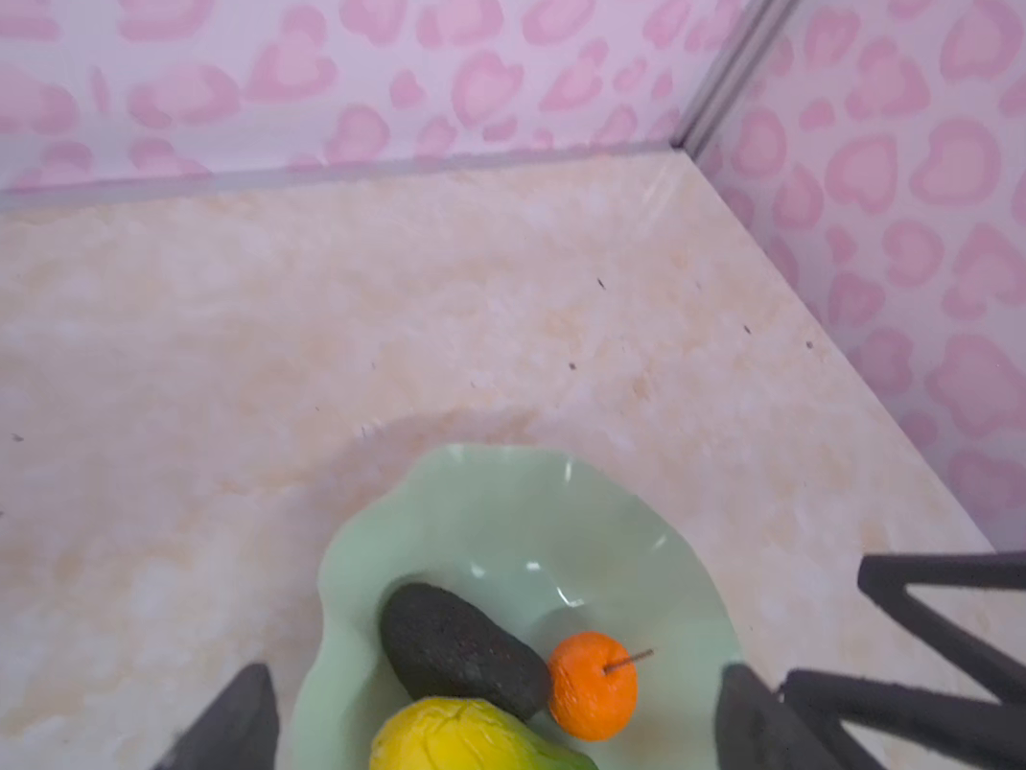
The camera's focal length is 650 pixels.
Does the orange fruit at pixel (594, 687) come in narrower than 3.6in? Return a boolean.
true
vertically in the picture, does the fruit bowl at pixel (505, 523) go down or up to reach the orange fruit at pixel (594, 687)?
down
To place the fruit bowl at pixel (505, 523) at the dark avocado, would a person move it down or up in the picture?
down
